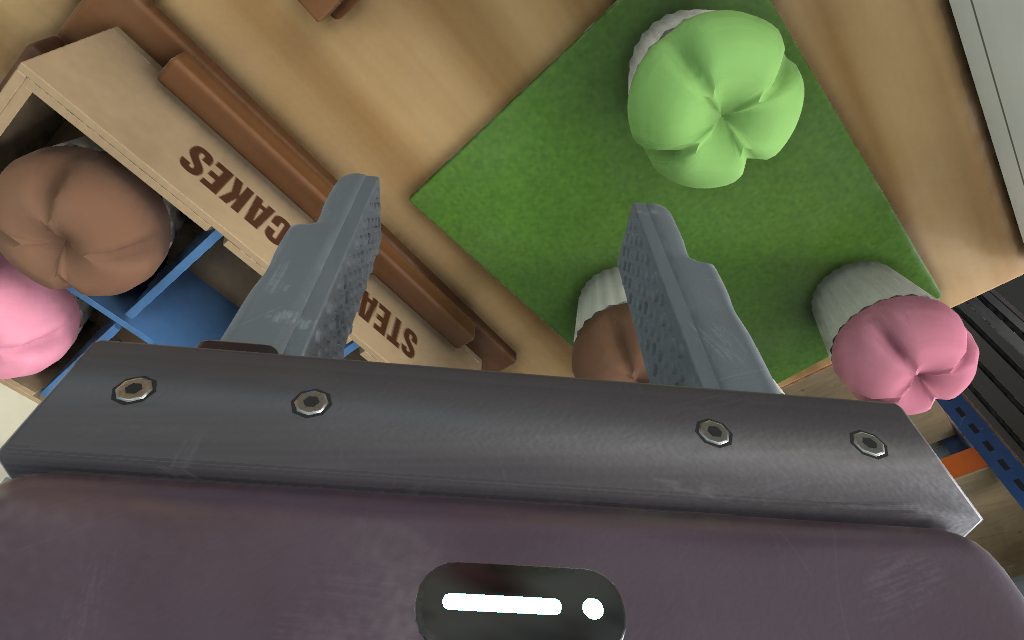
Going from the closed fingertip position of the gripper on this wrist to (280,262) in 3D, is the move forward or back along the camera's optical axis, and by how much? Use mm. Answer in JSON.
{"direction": "back", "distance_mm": 45}

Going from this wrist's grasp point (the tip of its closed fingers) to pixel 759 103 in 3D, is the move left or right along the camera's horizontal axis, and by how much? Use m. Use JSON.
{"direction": "right", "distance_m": 0.071}

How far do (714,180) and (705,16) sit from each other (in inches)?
1.80

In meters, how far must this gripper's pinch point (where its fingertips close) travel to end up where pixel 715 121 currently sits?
0.069

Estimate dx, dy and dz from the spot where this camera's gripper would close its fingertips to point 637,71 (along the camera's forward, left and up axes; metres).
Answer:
(0.015, -0.040, 0.048)

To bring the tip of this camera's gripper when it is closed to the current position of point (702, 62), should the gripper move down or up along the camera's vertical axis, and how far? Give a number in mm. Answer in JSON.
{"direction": "up", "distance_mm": 43}

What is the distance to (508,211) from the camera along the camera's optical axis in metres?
0.252

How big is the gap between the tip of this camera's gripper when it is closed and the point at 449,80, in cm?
9.1

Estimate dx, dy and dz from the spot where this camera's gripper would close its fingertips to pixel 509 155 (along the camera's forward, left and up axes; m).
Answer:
(0.075, -0.001, 0.039)

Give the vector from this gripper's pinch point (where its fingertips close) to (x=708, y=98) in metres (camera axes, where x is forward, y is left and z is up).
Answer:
(0.001, -0.057, 0.034)

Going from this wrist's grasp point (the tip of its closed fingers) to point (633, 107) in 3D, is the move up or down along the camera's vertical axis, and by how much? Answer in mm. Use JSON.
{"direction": "up", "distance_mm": 37}

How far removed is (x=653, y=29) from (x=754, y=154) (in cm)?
6.0

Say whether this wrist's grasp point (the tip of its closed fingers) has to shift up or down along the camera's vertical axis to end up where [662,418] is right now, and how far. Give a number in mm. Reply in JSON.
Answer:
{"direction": "down", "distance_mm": 40}

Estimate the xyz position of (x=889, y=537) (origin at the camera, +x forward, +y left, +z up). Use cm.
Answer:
(6.4, -4.2, -2.4)

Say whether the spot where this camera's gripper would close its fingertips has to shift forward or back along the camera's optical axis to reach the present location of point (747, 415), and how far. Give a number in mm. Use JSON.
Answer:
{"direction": "back", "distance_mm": 84}

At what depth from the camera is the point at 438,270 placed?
27.5cm

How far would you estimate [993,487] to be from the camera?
970 mm

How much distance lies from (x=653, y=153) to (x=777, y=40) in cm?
4.5

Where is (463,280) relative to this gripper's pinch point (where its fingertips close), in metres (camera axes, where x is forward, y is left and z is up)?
(0.117, 0.021, -0.008)

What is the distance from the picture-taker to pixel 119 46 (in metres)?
0.200
